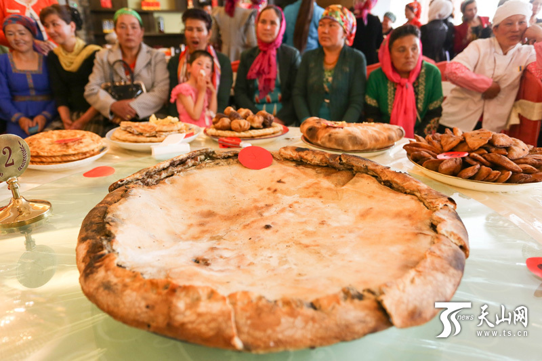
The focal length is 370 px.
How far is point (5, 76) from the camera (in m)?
2.16
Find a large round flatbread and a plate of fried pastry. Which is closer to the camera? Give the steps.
Large round flatbread: at (272, 250), depth ≈ 58.9 cm
Plate of fried pastry: at (150, 133), depth ≈ 118.5 cm
Depths: 58.9 < 118.5
Closer: large round flatbread
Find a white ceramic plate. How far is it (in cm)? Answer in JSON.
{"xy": [347, 152], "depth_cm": 106.9}
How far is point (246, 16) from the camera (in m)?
2.58
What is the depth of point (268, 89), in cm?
228.6
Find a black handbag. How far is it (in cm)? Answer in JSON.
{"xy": [123, 85], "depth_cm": 201.0}
